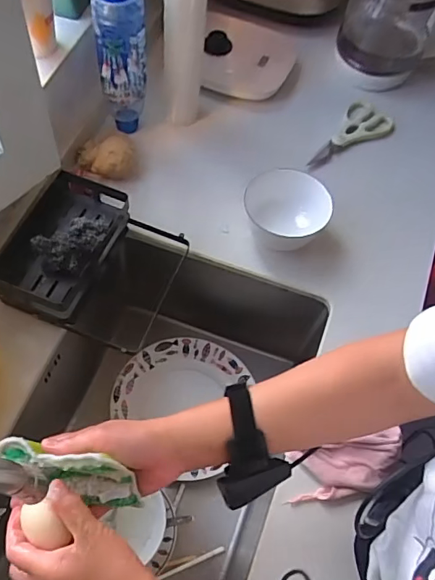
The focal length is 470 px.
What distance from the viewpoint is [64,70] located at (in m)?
0.78

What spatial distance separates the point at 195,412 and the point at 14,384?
0.35 m

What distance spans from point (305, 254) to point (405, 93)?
0.46m

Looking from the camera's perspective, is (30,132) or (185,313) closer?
(30,132)

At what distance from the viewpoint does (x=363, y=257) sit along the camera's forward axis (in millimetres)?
823

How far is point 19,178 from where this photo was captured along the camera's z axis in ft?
1.94

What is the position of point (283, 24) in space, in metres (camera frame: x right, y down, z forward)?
(0.117, -0.493, 1.042)

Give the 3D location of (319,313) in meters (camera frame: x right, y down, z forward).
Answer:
(0.156, 0.046, 0.767)

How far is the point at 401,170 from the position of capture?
91.8cm

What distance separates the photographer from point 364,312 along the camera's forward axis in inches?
32.47

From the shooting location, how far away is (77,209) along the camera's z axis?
0.72 meters

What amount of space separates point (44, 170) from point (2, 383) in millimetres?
296

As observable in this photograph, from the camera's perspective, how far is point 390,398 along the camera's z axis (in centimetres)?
40.7

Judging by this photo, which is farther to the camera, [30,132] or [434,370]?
[30,132]

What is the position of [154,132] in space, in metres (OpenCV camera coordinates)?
(-0.113, -0.255, 0.861)

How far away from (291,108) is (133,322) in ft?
1.58

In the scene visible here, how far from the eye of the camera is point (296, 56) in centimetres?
95.9

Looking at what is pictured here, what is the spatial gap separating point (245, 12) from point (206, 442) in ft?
2.93

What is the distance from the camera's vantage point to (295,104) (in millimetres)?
951

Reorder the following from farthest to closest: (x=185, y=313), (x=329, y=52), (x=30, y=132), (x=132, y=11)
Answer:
(x=329, y=52)
(x=185, y=313)
(x=132, y=11)
(x=30, y=132)

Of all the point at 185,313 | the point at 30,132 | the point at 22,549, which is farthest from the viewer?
the point at 185,313

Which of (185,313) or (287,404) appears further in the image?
(185,313)

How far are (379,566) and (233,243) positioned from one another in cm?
47.8
